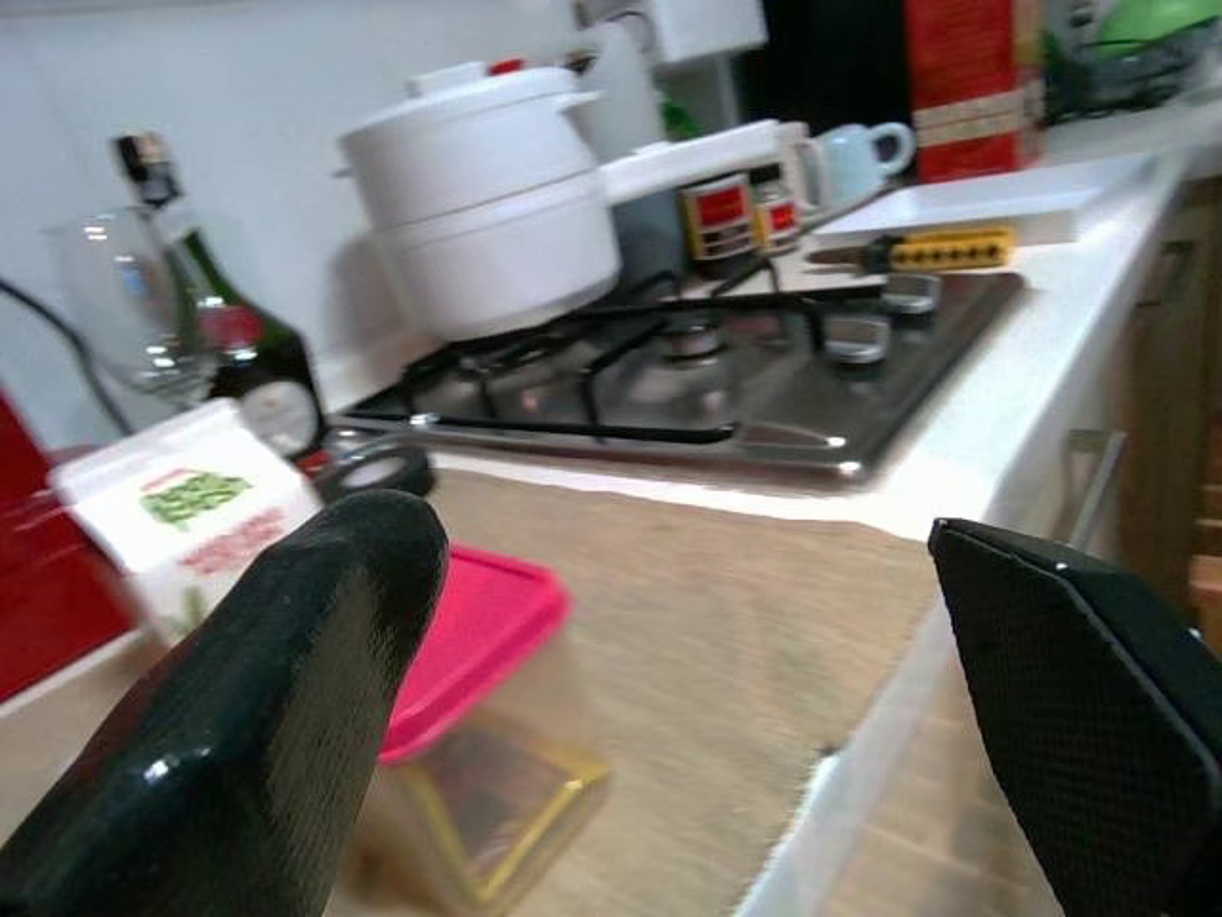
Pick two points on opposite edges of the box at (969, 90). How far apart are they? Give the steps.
Real size ≈ 14.2 cm
Edges: (911, 90), (1041, 90)
Apparent size = 1041 − 911 = 130 px
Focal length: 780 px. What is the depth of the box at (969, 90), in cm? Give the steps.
Distance = focal length × real size / apparent size = 780 × 14.2 / 130 = 85.2 cm
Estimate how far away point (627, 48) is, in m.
0.749
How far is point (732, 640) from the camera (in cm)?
27.3
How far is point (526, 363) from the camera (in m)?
0.618
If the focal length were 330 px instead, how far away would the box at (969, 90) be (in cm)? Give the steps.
Distance = focal length × real size / apparent size = 330 × 14.2 / 130 = 36.0 cm
